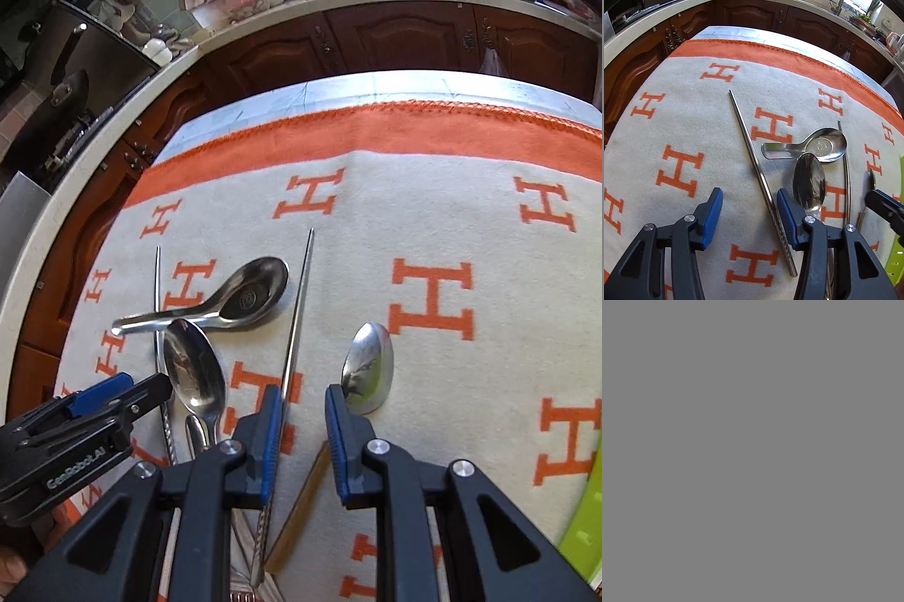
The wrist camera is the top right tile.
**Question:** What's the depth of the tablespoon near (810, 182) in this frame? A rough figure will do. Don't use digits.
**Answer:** Five inches.

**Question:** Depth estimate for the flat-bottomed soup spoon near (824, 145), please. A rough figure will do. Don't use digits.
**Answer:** Six inches.

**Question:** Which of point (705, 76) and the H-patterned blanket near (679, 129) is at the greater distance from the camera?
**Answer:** Point (705, 76).

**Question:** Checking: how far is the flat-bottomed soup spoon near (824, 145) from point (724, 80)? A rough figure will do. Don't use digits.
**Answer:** Six inches.

